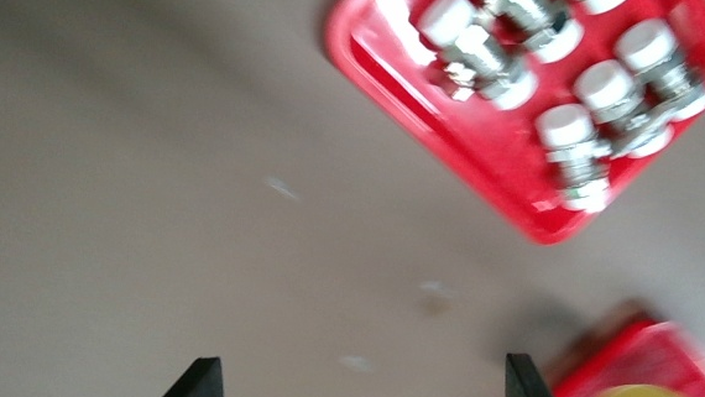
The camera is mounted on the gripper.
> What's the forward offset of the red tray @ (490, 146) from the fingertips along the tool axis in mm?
310 millimeters.
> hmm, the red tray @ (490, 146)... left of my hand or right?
Right.
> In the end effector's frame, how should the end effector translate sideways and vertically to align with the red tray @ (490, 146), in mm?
Right: 100 millimeters, then up: 71 millimeters.
